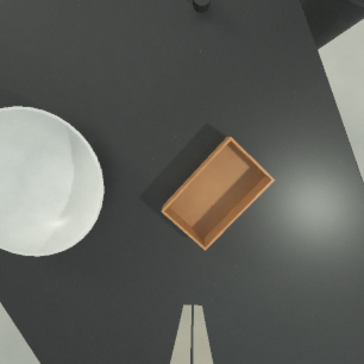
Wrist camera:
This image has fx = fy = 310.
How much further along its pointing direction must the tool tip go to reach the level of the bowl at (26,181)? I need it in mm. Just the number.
294
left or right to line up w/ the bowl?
left
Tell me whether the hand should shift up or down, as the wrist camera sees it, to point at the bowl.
up
